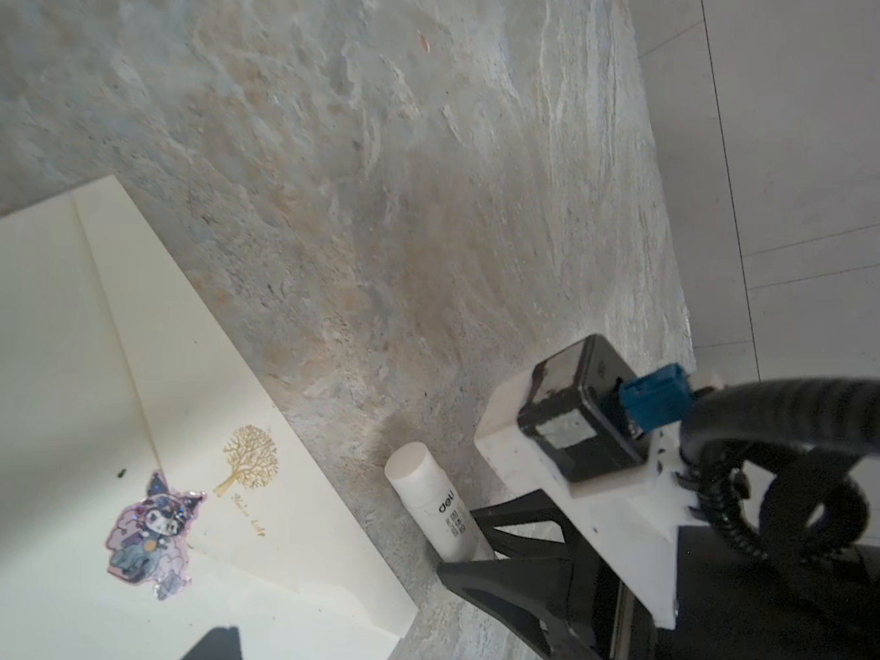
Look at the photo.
Query: For alignment with the sticker, what lateral step should the arm take? Measure in mm. Roughly is fine. Answer in a sentence.
Result: The lateral offset of the sticker from the gripper fingertips is 83 millimeters to the left.
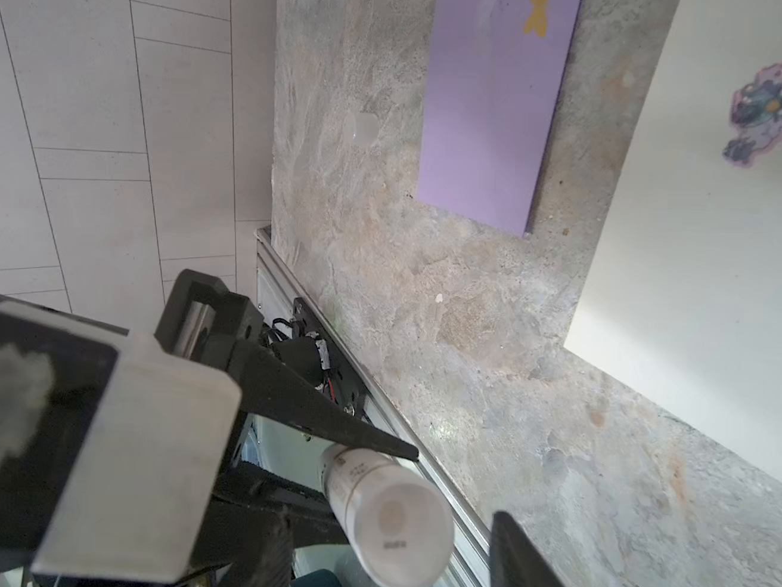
Query: For alignment with the purple sheet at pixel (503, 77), what lateral step should the arm take? Measure in mm. Roughly is fine. Answer in a sentence.
Result: The lateral offset of the purple sheet from the gripper fingertips is 76 millimeters to the right.
